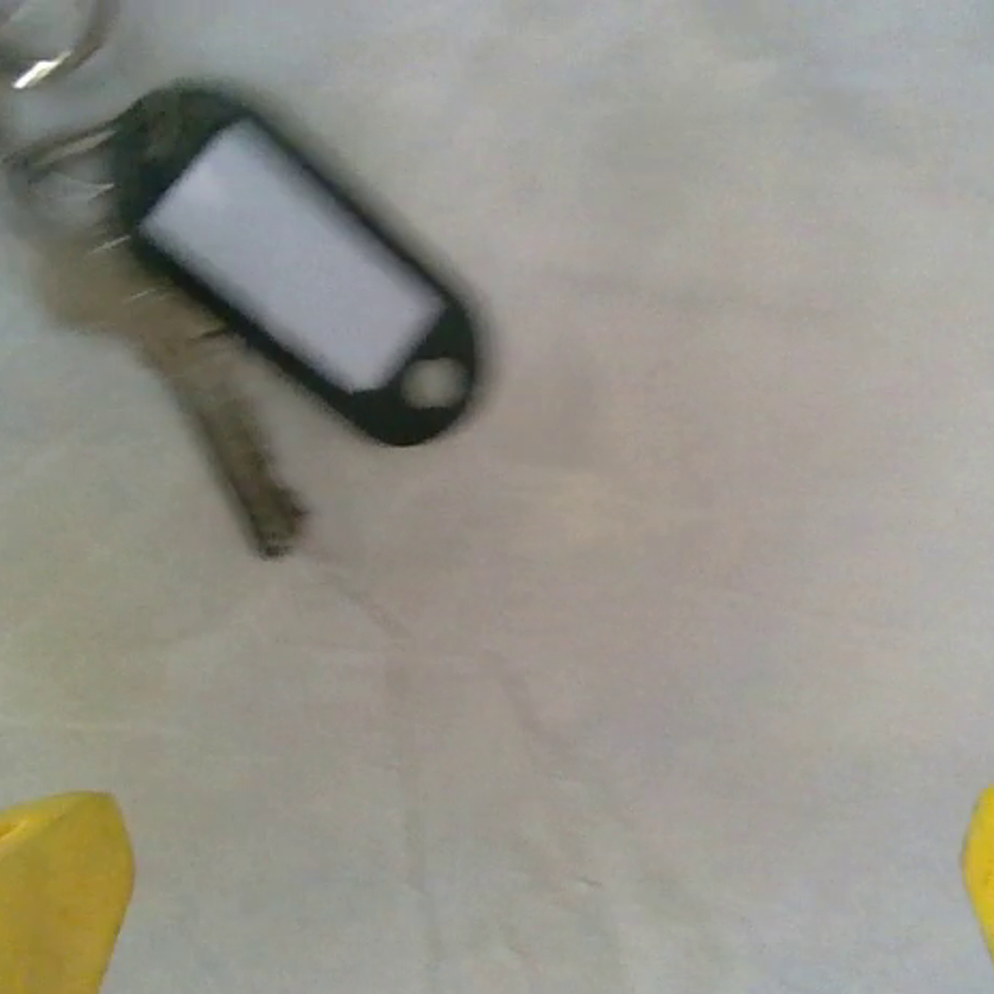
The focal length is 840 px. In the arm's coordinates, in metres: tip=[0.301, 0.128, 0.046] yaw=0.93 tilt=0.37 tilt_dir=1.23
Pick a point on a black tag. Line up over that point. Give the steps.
Black tag: at (296, 258)
Where the gripper would land: (459, 676)
Offset right in the picture ≈ -0.017 m
Offset up in the picture ≈ 0.060 m
Picture right, in the arm's axes = (cos(yaw), sin(yaw)) = (cos(0.93), sin(0.93)) = (0.598, 0.802)
Picture up, in the arm's axes = (-sin(yaw), cos(yaw)) = (-0.802, 0.598)
Move = offset right × picture right + offset up × picture up = -0.017 × (0.598, 0.802) + 0.060 × (-0.802, 0.598) = (-0.058, 0.022) m
Goal = tip + move = (0.301, 0.128) + (-0.058, 0.022) = (0.243, 0.150) m
Length of the move = √((-0.058)² + 0.022²) = 0.062 m
Lined up already (within 0.02 m)? 0.062 ≥ 0.02, so no
